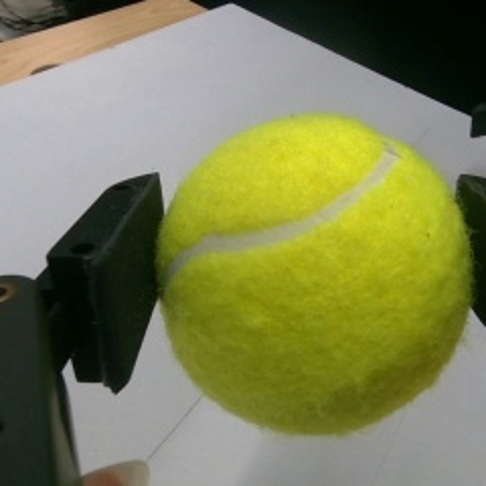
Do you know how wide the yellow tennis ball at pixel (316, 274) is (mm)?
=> My estimate is 63 mm.
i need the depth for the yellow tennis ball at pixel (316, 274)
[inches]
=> About 2.9 in from the camera.
